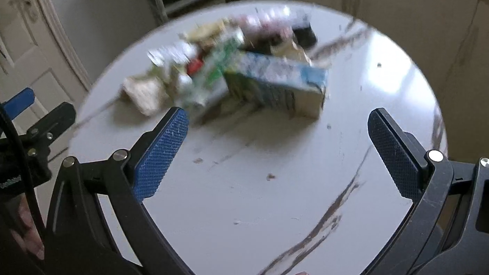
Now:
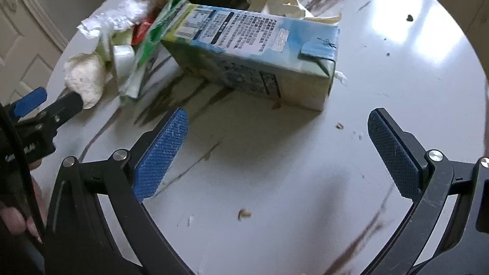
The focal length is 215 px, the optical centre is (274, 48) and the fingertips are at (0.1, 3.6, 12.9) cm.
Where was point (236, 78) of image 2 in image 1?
[269, 97]
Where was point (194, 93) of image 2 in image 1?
[237, 107]
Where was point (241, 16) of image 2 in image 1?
[272, 60]
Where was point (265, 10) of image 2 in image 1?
[285, 58]
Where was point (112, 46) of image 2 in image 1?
[176, 72]
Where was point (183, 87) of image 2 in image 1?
[229, 104]
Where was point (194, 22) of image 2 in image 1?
[244, 62]
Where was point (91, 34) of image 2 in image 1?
[157, 61]
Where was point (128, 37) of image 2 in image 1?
[183, 68]
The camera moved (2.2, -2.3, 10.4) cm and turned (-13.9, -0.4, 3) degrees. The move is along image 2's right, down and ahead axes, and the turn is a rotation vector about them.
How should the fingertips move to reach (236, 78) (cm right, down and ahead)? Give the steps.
Match in image 1: (269, 97)
Lens distortion: small
With the camera's turn undone = (269, 97) rotated by (13.9, 0.4, -3) degrees = (272, 44)
Disparity in x = 272 - 236 = 36 px
Pixels from centre = 272 - 274 = -2 px
Depth = (focal length * move right - pixels from centre * move ahead) / disparity = (215 * 2.2 - (-2) * 10.4) / 36 = (473 - (-20.8)) / 36 = 493.8 / 36 = 13.7 cm
Right of the camera = (x - centre x) * depth / focal length = (236 - 274) * 13.7 / 215 = -2.4 cm
Down from the camera = (y - centre y) * depth / focal length = (78 - 48) * 13.7 / 215 = 1.9 cm
From the fingertips = (right, down, depth) - fingertips = (-2.4, 1.9, 13.7) - (0.1, 3.6, 12.9) = (-2.5, -1.7, 0.8) cm
Would closing now pinch that exact spot? maybe
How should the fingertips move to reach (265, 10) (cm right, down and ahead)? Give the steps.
Match in image 1: (285, 58)
Lens distortion: small
With the camera's turn undone = (285, 58) rotated by (13.9, 0.4, -3) degrees = (286, 5)
Disparity in x = 286 - 265 = 21 px
Pixels from centre = 286 - 274 = 12 px
Depth = (focal length * move right - pixels from centre * move ahead) / disparity = (215 * 2.2 - 12 * 10.4) / 21 = (473 - 124.8) / 21 = 348.2 / 21 = 16.6 cm
Right of the camera = (x - centre x) * depth / focal length = (265 - 274) * 16.6 / 215 = -0.7 cm
Down from the camera = (y - centre y) * depth / focal length = (10 - 48) * 16.6 / 215 = -2.9 cm
From the fingertips = (right, down, depth) - fingertips = (-0.7, -2.9, 16.6) - (0.1, 3.6, 12.9) = (-0.8, -6.5, 3.7) cm
Would closing now pinch that exact spot? no
